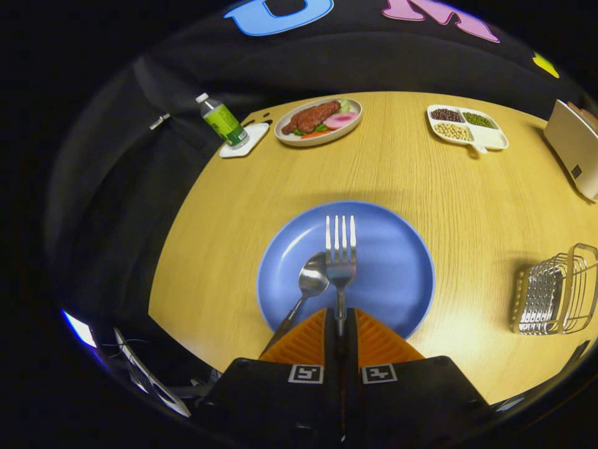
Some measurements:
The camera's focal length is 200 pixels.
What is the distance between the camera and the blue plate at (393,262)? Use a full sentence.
From the viewpoint of this photo, the blue plate at (393,262) is 8.2 in away.
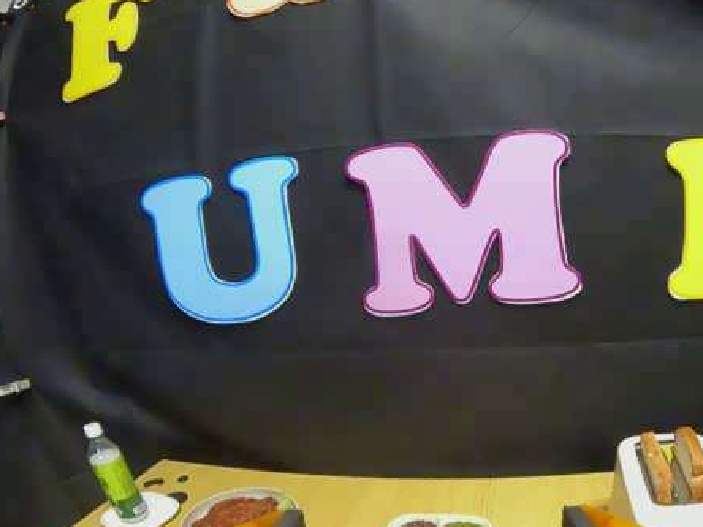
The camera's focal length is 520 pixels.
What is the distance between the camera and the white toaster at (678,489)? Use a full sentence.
From the viewpoint of this photo, the white toaster at (678,489) is 15.7 in away.
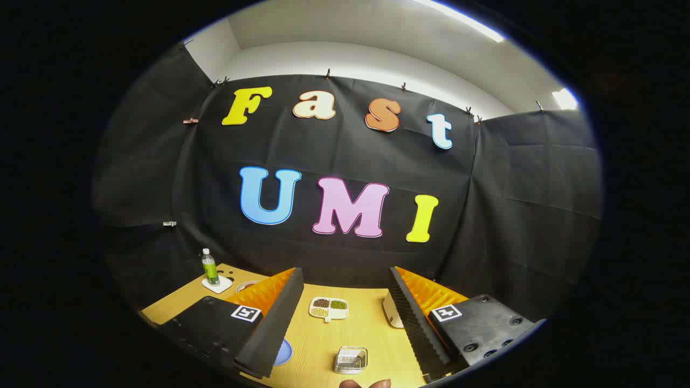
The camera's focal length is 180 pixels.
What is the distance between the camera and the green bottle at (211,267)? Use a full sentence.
From the viewpoint of this photo, the green bottle at (211,267) is 21.2 in away.
